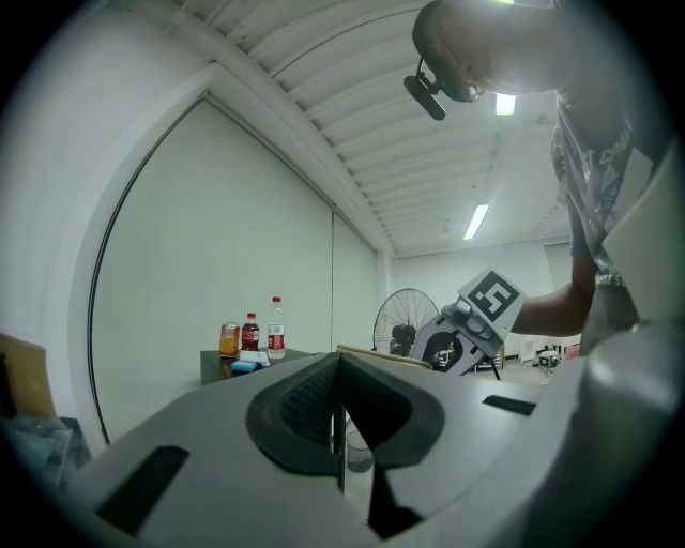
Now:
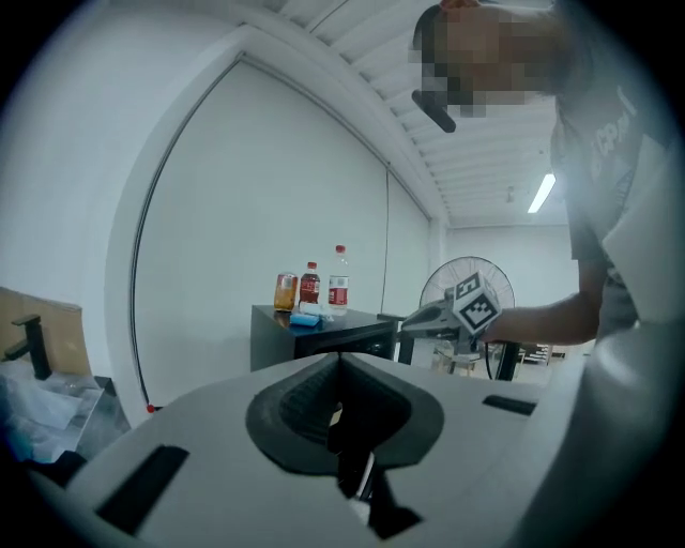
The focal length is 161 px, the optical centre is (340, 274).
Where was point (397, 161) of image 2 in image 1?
[342, 202]
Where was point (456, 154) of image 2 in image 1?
[396, 195]
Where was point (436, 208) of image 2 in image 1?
[380, 242]
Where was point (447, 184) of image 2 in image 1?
[390, 220]
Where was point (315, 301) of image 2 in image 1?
[255, 348]
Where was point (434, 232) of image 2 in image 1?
[380, 263]
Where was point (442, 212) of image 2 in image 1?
[387, 245]
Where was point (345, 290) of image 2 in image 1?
[281, 336]
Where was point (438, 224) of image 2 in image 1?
[383, 255]
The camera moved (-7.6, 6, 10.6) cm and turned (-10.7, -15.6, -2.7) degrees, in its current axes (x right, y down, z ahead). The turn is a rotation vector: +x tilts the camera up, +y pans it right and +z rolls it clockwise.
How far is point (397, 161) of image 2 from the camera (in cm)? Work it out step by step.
In image 1: (342, 202)
Lens distortion: too large to triangulate
Estimated depth ≈ 162.5 cm
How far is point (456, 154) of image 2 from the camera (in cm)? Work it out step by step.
In image 1: (396, 195)
Lens distortion: too large to triangulate
Estimated depth ≈ 157.3 cm
